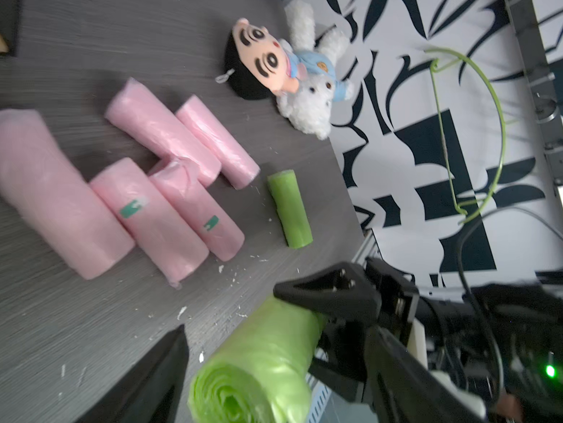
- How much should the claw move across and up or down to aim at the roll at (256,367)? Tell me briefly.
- Slide 0.8 centimeters left and 2.9 centimeters down.
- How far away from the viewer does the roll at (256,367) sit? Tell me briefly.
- 11.7 centimeters or so.
